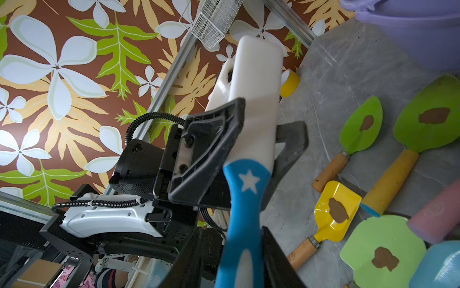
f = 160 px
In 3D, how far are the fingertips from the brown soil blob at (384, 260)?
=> 25.5 centimeters
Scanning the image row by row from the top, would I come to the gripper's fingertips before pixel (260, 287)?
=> yes
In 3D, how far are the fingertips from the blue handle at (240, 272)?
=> 3.0 centimeters
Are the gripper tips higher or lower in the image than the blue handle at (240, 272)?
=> higher
